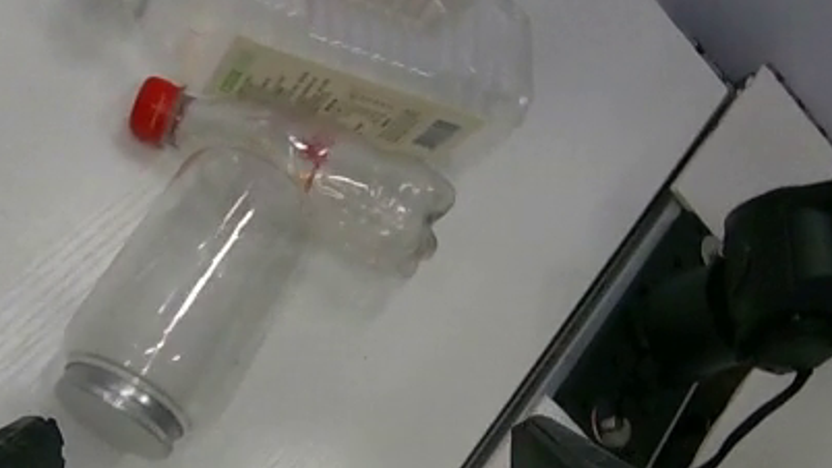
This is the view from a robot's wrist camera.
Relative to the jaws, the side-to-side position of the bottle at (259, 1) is 20 millimetres left.
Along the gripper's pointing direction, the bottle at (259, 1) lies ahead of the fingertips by 266 millimetres.
